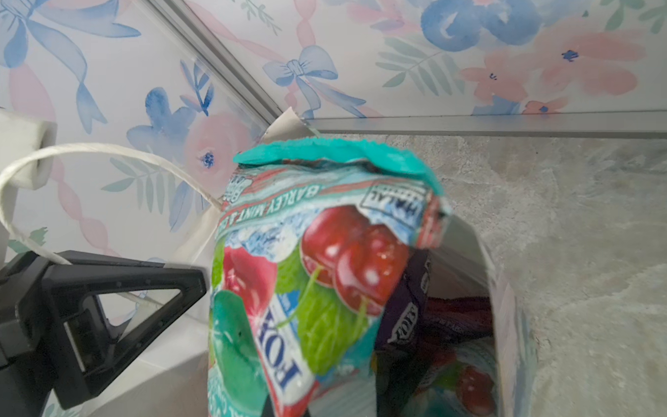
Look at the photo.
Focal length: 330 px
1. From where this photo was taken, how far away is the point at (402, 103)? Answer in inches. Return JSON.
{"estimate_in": 19.5}
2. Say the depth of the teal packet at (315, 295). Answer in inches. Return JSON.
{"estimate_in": 2.9}
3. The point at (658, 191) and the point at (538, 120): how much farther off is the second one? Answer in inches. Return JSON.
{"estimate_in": 3.6}
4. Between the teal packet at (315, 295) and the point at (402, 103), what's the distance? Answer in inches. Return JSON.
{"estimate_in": 18.1}
